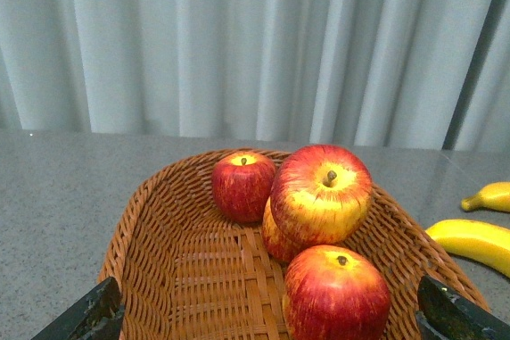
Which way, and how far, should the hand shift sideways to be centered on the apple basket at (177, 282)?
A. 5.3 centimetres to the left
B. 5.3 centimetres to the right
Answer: A
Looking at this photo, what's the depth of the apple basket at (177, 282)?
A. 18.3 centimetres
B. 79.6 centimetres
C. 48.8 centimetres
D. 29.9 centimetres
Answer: D
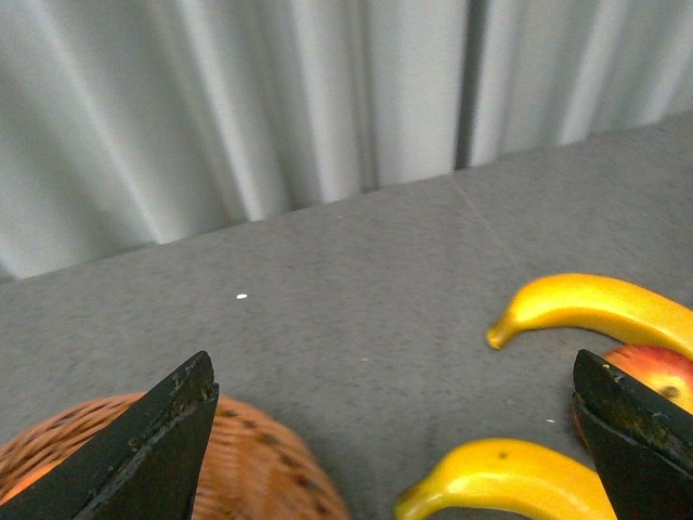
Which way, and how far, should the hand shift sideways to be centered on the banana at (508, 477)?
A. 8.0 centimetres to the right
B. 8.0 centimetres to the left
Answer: A
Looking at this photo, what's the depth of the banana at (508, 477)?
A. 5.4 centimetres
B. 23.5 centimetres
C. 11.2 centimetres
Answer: B
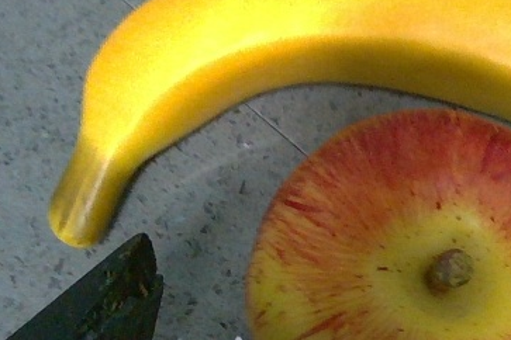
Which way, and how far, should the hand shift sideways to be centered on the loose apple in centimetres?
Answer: 0.9 centimetres to the right
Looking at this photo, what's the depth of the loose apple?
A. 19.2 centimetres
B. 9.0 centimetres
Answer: B
